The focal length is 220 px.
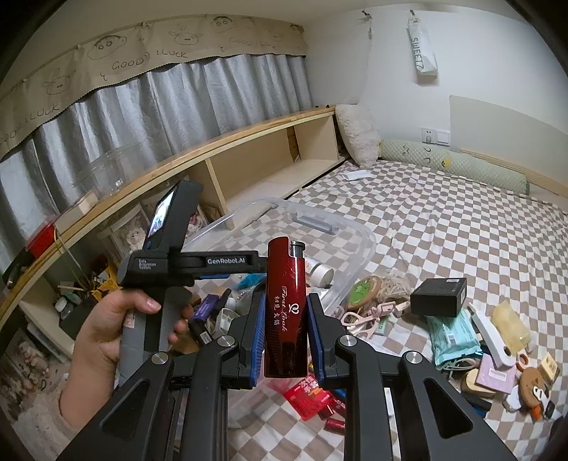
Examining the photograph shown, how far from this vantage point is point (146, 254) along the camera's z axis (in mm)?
151

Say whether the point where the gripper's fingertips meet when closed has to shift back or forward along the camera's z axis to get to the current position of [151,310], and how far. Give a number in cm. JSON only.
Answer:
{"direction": "forward", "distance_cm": 1.9}

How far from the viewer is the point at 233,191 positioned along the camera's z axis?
0.950m

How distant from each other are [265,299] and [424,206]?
781 mm

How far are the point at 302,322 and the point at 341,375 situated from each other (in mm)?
46

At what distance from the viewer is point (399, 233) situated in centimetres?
59.8

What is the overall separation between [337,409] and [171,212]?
1.185 feet

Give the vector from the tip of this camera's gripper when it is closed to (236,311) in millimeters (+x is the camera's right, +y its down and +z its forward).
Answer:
(-83, 74, 213)

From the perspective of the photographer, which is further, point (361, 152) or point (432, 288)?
point (361, 152)

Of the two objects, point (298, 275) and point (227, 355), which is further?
point (298, 275)

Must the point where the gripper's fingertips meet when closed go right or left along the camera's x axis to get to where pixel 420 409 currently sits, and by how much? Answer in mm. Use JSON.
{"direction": "right", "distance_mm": 38}

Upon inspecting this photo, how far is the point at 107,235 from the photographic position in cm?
45.4

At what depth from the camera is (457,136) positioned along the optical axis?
794 mm

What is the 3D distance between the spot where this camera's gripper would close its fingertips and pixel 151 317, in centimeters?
12.9

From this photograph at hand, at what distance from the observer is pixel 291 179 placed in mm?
967

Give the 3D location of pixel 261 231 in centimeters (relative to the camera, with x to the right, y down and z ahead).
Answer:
(-7.8, -4.1, 69.3)

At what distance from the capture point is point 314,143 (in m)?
1.083

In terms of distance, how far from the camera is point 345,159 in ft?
3.627

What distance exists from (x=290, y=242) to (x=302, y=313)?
43 millimetres

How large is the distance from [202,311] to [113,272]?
0.472 meters

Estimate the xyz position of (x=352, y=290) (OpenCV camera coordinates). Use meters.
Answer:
(0.145, 0.102, 0.458)

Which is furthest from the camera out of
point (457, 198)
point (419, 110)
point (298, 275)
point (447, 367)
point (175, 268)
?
point (419, 110)

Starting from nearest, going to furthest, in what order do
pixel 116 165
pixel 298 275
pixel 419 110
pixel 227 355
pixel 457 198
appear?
1. pixel 227 355
2. pixel 298 275
3. pixel 116 165
4. pixel 457 198
5. pixel 419 110

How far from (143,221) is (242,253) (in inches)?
20.95

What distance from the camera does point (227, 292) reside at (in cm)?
36.7

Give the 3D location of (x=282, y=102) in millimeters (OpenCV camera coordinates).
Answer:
(-23, -791, 1042)

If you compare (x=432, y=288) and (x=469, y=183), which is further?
(x=469, y=183)
